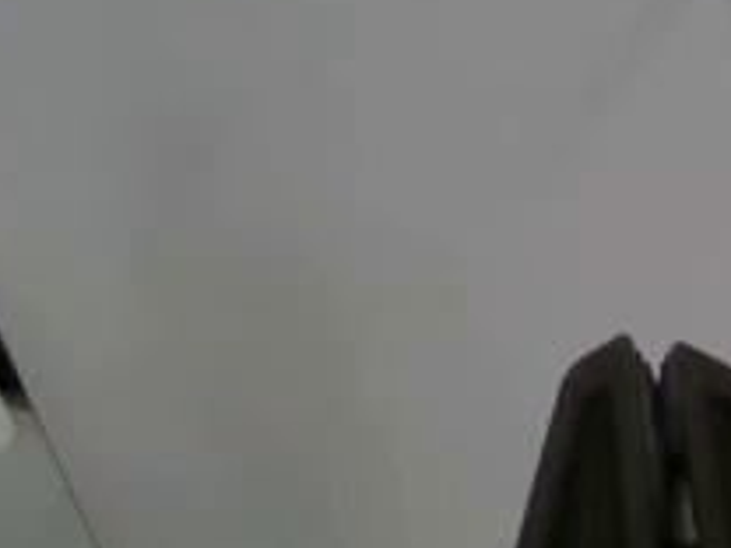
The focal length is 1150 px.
Based on this photo, what's the distance between the white cabinet doors near (x=507, y=166) and the point at (x=419, y=356)? Answer in cm. Round it. Just the number. 11
Find the depth of the point at (x=68, y=135). Answer in cm. Round it. Just the number. 50
If I drew a straight line from the point at (x=409, y=198) to the point at (x=405, y=1), how long would it be? Answer in cm. Round it. Just the number. 8
Which is the far one, the point at (x=419, y=356) or the point at (x=623, y=149)? point at (x=419, y=356)
How far off is the white cabinet doors near (x=507, y=166) from whoever took this picture? Answer in cm. Round it. Just the number. 44
Identify the one closer to the camera: the point at (x=409, y=198) or the point at (x=156, y=289). point at (x=409, y=198)
Distance of the point at (x=381, y=194) from the lens? Answer in cm. Round it. Just the number. 47
